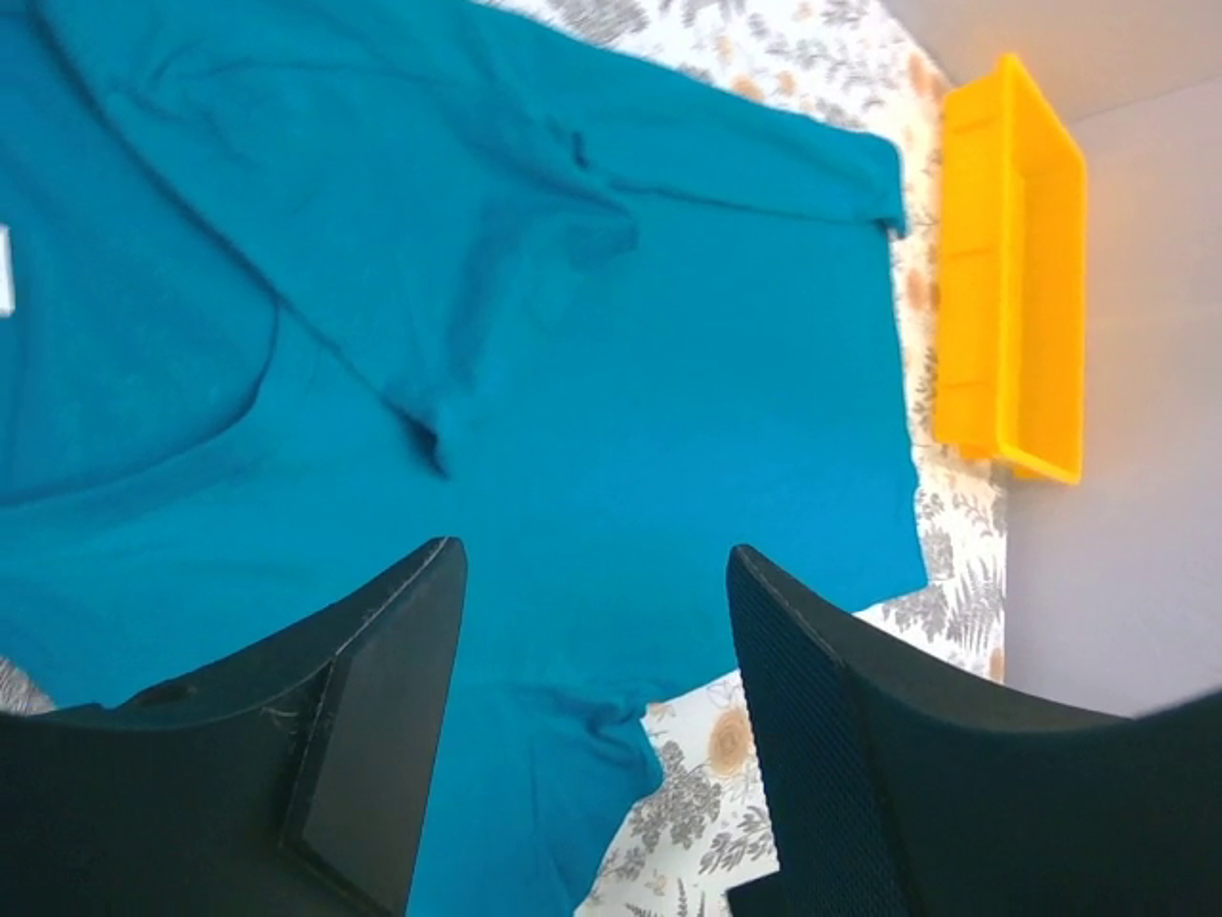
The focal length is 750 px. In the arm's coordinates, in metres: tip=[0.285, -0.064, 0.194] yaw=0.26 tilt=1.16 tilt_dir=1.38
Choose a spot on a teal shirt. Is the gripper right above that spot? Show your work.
Teal shirt: pixel (379, 277)
Spot straight below the gripper: (257, 543)
Gap right in the image ≈ 0.041 m
Gap up in the image ≈ 0.108 m
Image right, in the arm's axes = (cos(yaw), sin(yaw)) = (cos(0.26), sin(0.26)) = (0.966, 0.257)
Image up, in the arm's axes = (-sin(yaw), cos(yaw)) = (-0.257, 0.966)
Move = gap right · image right + gap up · image up = 0.041 · (0.966, 0.257) + 0.108 · (-0.257, 0.966) = (0.012, 0.115) m
Goal = tip + move = (0.285, -0.064) + (0.012, 0.115) = (0.297, 0.051) m
Distance to move = √(0.012² + 0.115²) = 0.116 m
Lined up (within 0.02 m)? 0.116 ≥ 0.02, so no
